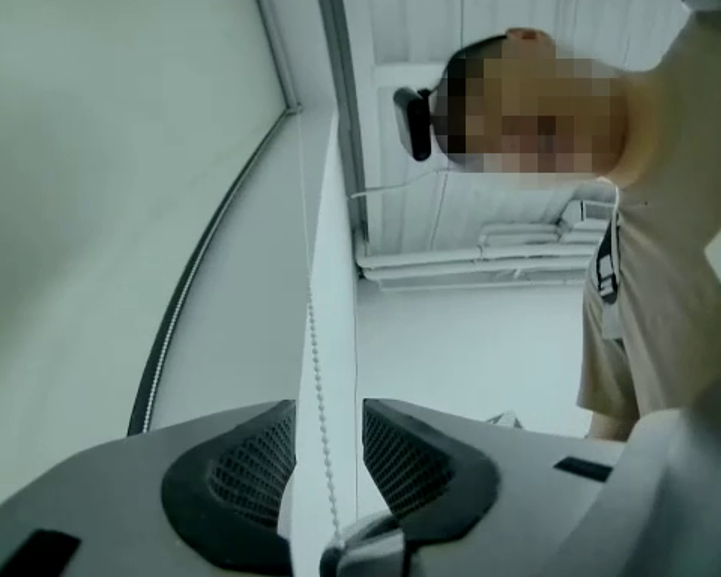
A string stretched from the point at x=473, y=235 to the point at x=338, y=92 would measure 1.7 m.
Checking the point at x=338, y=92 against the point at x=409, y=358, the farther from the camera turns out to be the point at x=409, y=358.
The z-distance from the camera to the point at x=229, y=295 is 0.3 m.
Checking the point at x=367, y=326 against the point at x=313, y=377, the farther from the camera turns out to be the point at x=367, y=326.
